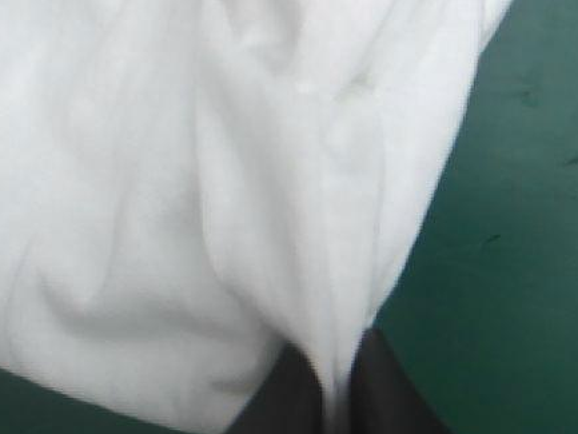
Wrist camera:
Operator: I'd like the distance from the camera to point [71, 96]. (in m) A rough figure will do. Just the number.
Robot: 0.19
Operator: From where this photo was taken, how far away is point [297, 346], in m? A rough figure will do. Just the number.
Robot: 0.11
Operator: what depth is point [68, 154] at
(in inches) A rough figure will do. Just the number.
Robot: 7
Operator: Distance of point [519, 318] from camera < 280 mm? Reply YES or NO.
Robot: YES.
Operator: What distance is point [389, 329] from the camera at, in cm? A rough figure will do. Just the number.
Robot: 20
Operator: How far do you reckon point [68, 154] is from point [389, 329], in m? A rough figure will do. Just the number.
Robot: 0.10
